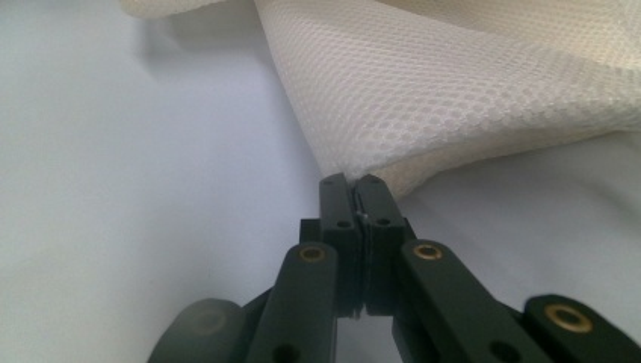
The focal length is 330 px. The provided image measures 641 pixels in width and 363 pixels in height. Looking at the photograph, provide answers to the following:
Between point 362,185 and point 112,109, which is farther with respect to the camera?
point 112,109

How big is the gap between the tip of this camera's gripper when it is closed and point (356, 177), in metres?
0.009

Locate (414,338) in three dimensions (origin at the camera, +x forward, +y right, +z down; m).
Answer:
(0.068, 0.020, 0.032)

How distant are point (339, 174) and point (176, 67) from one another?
153 millimetres

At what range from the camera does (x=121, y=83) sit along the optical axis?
20.3 cm

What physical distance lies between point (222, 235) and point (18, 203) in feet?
0.350

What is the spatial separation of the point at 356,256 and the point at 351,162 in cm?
4.5

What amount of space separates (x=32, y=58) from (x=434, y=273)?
287 mm

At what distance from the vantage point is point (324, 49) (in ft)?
0.561

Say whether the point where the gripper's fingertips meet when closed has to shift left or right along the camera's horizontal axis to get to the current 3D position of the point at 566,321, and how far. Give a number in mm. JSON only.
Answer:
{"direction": "right", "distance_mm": 32}

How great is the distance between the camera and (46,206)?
0.156m

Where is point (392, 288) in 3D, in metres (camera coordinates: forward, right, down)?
(0.078, 0.017, 0.025)

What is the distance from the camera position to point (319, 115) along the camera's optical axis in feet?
0.476

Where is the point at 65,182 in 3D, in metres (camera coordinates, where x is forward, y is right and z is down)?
(0.163, -0.127, 0.001)

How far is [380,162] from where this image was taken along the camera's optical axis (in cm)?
11.0

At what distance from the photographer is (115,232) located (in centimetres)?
14.5

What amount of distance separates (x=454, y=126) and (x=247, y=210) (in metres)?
0.092

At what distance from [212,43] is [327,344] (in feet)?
0.724

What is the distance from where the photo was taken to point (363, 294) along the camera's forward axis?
3.26 inches

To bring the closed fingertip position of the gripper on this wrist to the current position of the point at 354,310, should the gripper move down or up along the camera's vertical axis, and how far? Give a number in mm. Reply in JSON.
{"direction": "down", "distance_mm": 26}

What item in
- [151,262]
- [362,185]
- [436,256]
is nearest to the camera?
[436,256]

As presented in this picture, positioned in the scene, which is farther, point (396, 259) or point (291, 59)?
point (291, 59)

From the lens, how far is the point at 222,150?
168mm

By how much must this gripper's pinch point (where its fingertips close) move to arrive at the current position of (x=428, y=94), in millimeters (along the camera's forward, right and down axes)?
(10, 32, -39)

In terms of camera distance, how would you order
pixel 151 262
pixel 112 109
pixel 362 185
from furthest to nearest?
1. pixel 112 109
2. pixel 151 262
3. pixel 362 185

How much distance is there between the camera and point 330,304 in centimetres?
5.7

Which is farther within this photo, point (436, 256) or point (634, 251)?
point (634, 251)
